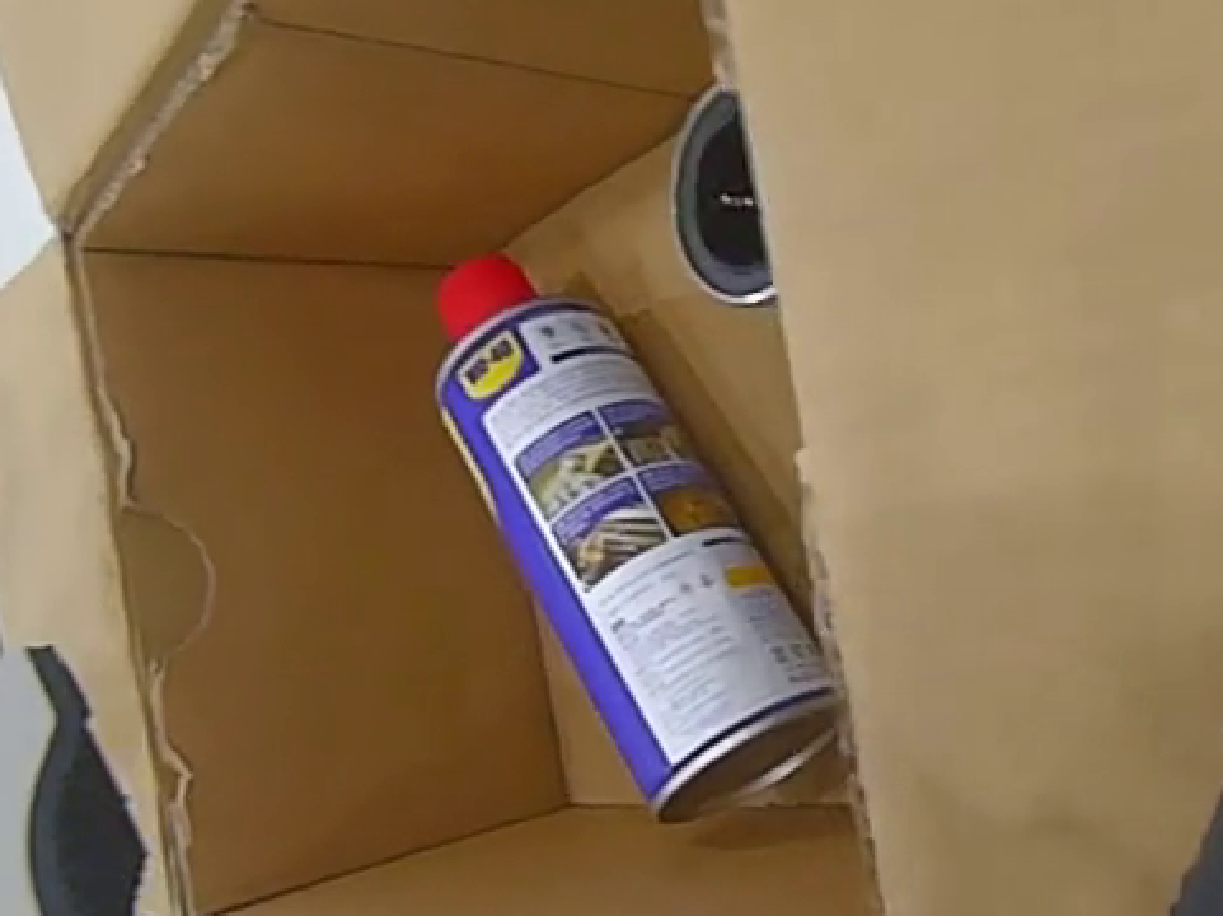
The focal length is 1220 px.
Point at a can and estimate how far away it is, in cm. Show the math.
Location: (657, 589)
Edges: (526, 573), (710, 474)
Apparent size = sqrt((710 - 526)^2 + (573 - 474)^2) = 209 px
Real size ≈ 6.1 cm
Depth = focal length * real size / apparent size = 1220 * 6.1 / 209 = 35.6 cm
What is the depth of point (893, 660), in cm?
16.2
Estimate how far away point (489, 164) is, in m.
0.384
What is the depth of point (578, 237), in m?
0.430
